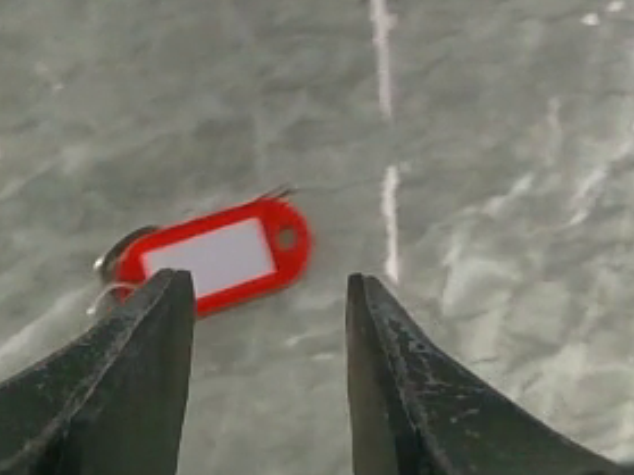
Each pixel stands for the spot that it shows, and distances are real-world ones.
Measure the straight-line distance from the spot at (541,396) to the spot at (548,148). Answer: Approximately 3 inches
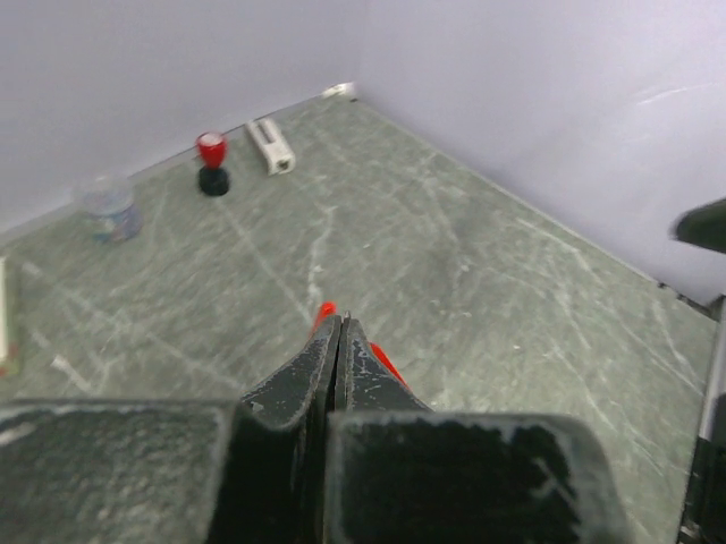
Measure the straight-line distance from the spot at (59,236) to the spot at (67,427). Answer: Approximately 22 inches
